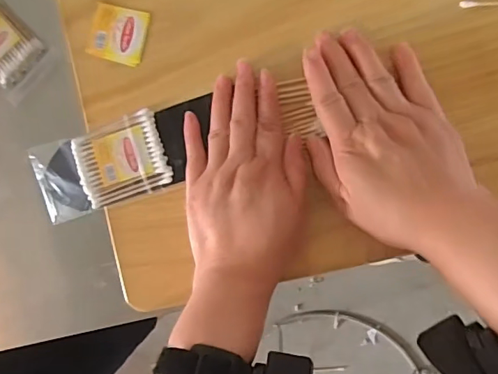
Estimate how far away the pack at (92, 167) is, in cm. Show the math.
Endpoints: (40, 189), (163, 145)
Real size ≈ 10.8 cm
Apparent size = √((163 − 40)² + (189 − 145)²) = 131 px
Focal length ≈ 500 px
Distance from the camera = focal length × real size / apparent size = 500 × 10.8 / 131 = 41.2 cm
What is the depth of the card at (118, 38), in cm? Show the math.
Endpoints: (124, 7), (112, 63)
Real size ≈ 4.7 cm
Apparent size = √((124 − 112)² + (63 − 7)²) = 57 px
Distance from the camera = focal length × real size / apparent size = 500 × 4.7 / 57 = 41.2 cm
